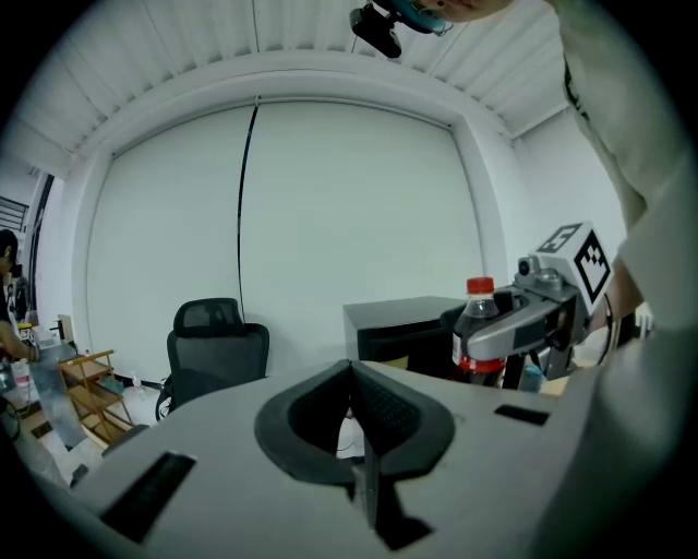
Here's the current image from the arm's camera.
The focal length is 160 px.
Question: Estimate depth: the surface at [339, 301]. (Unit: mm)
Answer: Around 921 mm.

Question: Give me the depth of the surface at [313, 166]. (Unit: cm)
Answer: Around 90.0 cm.

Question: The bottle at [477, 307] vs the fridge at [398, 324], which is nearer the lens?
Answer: The bottle.

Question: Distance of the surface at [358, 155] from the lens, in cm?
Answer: Around 96.0 cm.

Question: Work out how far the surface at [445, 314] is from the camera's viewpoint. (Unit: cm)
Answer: Around 19.7 cm.

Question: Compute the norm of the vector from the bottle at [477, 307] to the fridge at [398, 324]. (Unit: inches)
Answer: Around 6.5 in.

